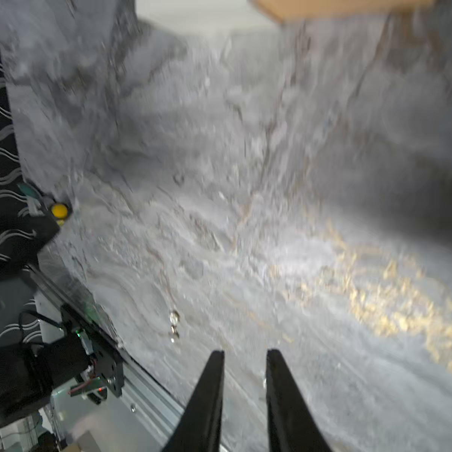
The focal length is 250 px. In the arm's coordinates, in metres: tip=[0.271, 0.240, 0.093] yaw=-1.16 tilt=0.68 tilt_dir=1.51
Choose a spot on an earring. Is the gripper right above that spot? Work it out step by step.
Earring: at (174, 324)
Where the gripper would land: (325, 286)
Gap right in the picture ≈ -0.161 m
Gap up in the picture ≈ -0.084 m
Picture right, in the arm's axes = (cos(yaw), sin(yaw)) = (cos(-1.16), sin(-1.16)) = (0.399, -0.917)
Picture up, in the arm's axes = (-sin(yaw), cos(yaw)) = (0.917, 0.399)
Move = gap right * picture right + gap up * picture up = -0.161 * (0.399, -0.917) + (-0.084) * (0.917, 0.399) = (-0.141, 0.114) m
Goal = tip + move = (0.271, 0.240) + (-0.141, 0.114) = (0.130, 0.354) m
Length of the move = sqrt((-0.141)^2 + 0.114^2) = 0.181 m
Lined up (within 0.02 m)? 0.181 >= 0.02, so no
